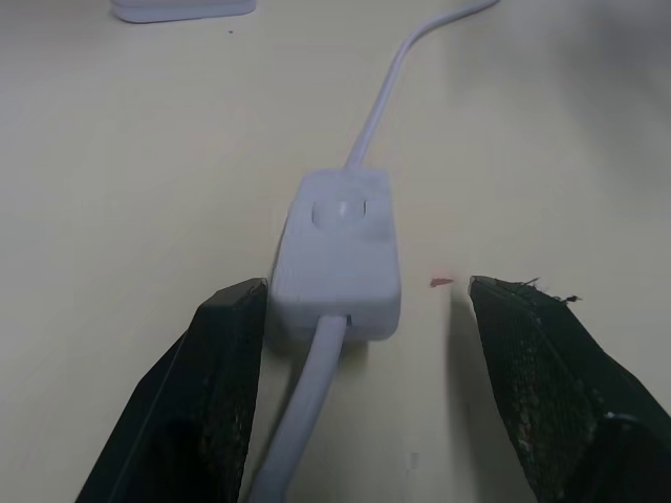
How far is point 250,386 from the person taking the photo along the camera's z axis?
0.265 ft

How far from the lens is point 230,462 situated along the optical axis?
0.227 feet

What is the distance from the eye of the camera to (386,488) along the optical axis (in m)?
0.08

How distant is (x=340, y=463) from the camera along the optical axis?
83 millimetres

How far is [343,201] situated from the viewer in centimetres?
10.8

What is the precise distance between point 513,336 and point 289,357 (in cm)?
4.9

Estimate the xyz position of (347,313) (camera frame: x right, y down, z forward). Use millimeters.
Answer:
(3, 13, 89)

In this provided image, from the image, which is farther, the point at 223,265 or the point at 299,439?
the point at 223,265

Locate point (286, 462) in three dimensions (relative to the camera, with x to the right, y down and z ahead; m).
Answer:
(-0.009, 0.038, 0.075)

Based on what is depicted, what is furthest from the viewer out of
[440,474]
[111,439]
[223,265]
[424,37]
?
[424,37]

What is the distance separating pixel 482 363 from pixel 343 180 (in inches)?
2.34

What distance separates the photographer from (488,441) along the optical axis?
0.286 feet

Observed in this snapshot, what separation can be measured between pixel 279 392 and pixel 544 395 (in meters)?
0.05

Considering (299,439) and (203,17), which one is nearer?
(299,439)

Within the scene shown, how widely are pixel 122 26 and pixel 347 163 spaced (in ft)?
0.55

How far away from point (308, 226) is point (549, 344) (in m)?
0.06

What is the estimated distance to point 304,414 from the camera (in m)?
0.08

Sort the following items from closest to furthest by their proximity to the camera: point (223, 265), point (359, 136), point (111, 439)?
1. point (111, 439)
2. point (223, 265)
3. point (359, 136)

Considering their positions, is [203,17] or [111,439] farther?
[203,17]

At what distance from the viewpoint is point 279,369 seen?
94mm

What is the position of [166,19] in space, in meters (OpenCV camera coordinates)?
(-0.092, -0.127, 0.220)

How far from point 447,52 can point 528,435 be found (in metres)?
0.18

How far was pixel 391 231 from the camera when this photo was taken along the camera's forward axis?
10.1cm
